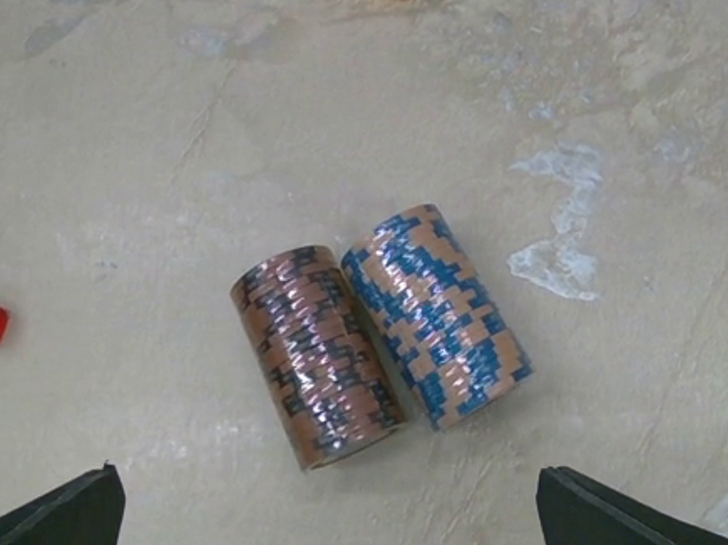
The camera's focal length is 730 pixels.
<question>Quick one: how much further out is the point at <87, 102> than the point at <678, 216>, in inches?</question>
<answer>2.1 in.</answer>
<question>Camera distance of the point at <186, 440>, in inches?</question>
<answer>10.9 in.</answer>
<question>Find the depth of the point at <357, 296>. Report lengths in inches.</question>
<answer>10.0 in.</answer>
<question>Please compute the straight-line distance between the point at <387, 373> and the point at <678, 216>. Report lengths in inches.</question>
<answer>4.7 in.</answer>
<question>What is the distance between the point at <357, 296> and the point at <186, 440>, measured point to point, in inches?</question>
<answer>3.6 in.</answer>
